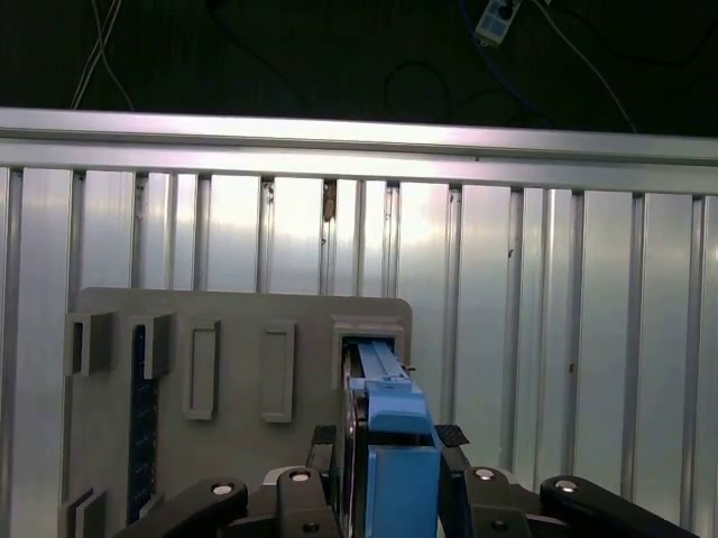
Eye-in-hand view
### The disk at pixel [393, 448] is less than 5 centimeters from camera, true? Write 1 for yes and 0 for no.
0

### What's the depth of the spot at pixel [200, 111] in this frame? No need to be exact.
~111 centimeters.

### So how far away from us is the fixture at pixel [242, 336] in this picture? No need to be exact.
~27 centimeters.

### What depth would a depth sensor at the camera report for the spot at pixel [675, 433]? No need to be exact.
~29 centimeters.

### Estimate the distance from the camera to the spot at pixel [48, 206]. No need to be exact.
~28 centimeters.

